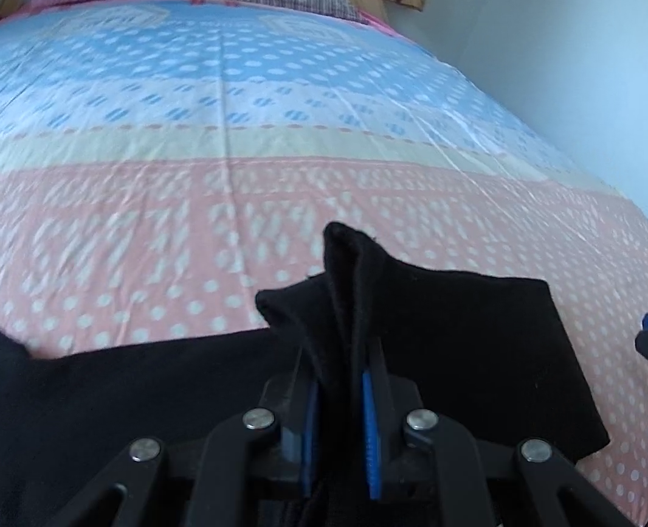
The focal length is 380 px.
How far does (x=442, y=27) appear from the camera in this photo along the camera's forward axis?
1.71m

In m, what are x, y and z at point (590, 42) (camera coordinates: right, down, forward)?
(1.156, -0.961, 1.098)

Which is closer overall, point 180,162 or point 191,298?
point 191,298

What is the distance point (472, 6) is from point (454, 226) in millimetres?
2060

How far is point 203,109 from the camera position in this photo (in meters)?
0.41

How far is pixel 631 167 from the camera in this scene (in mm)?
1025

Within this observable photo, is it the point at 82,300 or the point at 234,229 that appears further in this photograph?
the point at 234,229

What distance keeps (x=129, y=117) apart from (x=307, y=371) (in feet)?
1.26

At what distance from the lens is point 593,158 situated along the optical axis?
3.950ft

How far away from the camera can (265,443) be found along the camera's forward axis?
0.235 feet

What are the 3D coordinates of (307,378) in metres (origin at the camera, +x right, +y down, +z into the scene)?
(-0.004, 0.030, 0.094)

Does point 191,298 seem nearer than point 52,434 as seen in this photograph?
No

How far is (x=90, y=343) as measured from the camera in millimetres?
185

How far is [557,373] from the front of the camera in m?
0.23

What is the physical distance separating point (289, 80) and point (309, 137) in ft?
0.64

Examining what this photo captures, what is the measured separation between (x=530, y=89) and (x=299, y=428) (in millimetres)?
1946

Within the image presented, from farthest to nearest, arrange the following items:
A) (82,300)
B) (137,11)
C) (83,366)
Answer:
(137,11) → (82,300) → (83,366)

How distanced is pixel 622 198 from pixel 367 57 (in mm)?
671

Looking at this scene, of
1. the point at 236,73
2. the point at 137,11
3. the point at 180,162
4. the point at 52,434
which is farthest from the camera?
the point at 137,11

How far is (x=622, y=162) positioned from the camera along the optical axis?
3.501 feet

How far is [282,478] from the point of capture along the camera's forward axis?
0.208 feet

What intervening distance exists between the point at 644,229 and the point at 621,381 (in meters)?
0.48

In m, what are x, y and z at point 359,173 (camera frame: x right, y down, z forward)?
(0.037, -0.094, 0.379)
